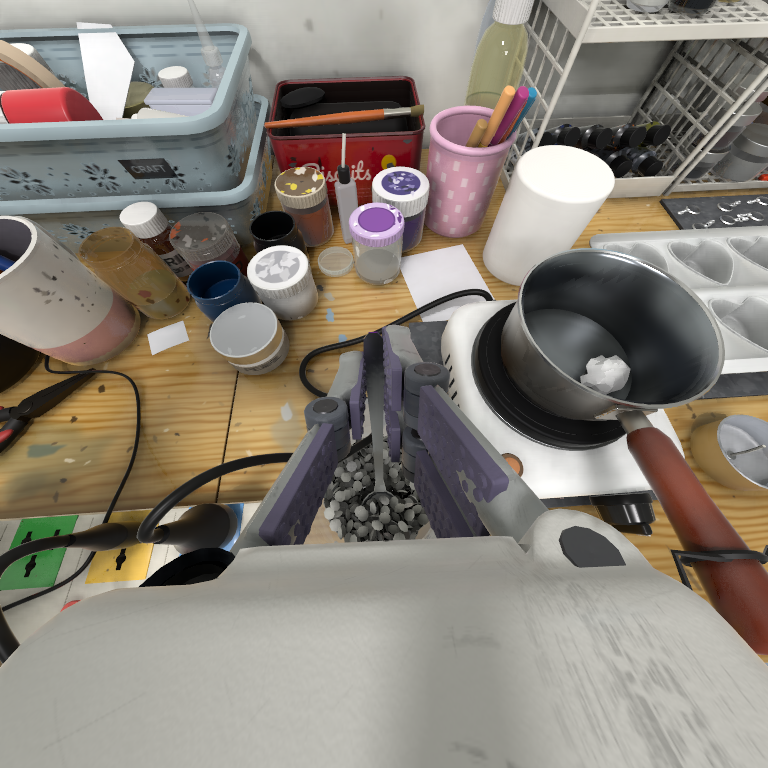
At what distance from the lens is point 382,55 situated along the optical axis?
0.332m

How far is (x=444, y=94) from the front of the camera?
368mm

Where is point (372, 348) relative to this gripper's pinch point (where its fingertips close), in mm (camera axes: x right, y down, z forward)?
(-1, -16, 0)

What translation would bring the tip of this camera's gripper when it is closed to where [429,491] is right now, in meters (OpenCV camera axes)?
(0.018, 0.034, -0.046)

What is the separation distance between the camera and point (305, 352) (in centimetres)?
27.2

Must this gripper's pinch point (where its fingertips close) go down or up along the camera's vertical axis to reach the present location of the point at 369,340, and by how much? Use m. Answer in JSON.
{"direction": "up", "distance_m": 0.019}

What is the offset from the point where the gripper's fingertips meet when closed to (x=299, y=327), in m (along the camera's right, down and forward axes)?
(-0.083, -0.058, 0.154)

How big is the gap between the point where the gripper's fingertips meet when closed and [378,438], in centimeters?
4.0

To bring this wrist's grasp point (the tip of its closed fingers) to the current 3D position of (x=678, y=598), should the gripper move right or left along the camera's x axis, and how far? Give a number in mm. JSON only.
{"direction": "right", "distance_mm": 38}

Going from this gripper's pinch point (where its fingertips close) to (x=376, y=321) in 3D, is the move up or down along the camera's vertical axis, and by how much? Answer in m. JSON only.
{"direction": "up", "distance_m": 0.064}

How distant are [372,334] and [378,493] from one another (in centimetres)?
11.7

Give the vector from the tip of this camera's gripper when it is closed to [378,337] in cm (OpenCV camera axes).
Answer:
(0.2, -2.1, -0.3)

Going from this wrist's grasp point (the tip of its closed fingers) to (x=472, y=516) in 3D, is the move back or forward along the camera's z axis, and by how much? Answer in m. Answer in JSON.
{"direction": "back", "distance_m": 0.070}

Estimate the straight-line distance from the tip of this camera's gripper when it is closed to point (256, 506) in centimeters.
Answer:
13.2

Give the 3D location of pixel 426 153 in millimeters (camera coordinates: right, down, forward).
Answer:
(64, -347, 413)

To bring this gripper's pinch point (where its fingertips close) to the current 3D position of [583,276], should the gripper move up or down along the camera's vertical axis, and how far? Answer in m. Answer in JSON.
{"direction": "up", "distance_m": 0.070}

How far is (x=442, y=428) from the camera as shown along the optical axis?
0.069 m

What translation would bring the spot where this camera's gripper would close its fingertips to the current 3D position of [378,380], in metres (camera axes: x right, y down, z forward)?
(0.001, -0.001, 0.008)
